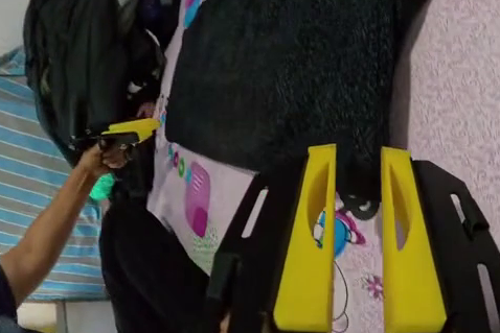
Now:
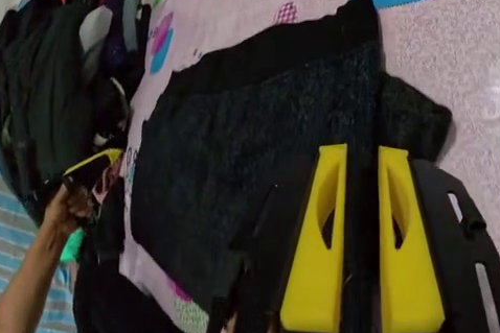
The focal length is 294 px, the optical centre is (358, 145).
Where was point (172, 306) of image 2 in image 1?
[188, 242]
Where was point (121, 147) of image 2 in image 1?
[154, 98]
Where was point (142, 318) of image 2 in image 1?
[161, 252]
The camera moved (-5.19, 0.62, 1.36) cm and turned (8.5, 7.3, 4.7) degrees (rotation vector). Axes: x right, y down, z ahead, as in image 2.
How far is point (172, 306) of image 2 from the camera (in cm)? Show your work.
Match in image 1: (188, 242)
Lens distortion: too large to triangulate
Depth: about 48.6 cm
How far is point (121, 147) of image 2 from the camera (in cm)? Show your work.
Match in image 1: (154, 98)
Lens distortion: too large to triangulate
Depth: about 78.4 cm
